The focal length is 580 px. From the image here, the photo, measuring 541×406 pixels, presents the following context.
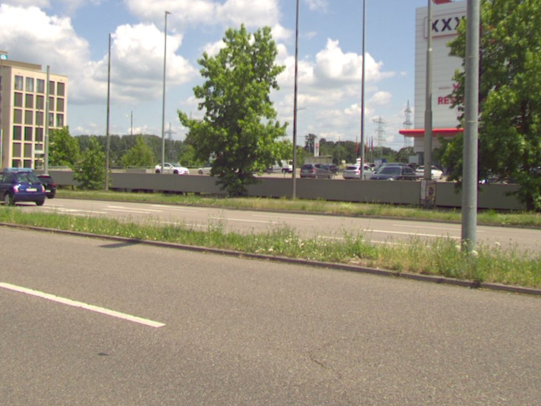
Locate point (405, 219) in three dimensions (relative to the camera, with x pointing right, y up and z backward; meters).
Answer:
(4.99, -0.55, -22.13)

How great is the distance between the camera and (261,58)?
34523mm

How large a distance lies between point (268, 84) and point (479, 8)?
27199 millimetres

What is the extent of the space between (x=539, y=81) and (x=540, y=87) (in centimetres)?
41

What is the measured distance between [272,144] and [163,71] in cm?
1606

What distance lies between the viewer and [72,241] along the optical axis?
11.5m

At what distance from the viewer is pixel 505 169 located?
2696cm

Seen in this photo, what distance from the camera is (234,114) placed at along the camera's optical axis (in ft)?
115

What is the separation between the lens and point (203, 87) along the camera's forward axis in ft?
113

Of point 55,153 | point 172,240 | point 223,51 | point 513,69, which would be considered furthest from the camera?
point 55,153

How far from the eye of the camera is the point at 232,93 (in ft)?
105

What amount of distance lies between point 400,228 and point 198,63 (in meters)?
18.6

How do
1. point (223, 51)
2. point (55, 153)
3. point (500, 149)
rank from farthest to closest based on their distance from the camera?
point (55, 153)
point (223, 51)
point (500, 149)

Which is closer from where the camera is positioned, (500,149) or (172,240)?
(172,240)

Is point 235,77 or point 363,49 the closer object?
point 235,77

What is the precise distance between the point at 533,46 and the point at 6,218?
68.7 feet

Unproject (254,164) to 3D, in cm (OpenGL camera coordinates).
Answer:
(-98, 223, -3371)

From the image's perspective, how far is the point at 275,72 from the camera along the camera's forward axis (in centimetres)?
3418

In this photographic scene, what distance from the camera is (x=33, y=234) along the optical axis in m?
12.4

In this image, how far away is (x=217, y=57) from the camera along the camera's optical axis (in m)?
35.5

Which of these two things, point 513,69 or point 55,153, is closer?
point 513,69

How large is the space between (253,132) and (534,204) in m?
14.4

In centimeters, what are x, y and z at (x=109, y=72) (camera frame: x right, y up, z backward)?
(-1176, 919, -4069)
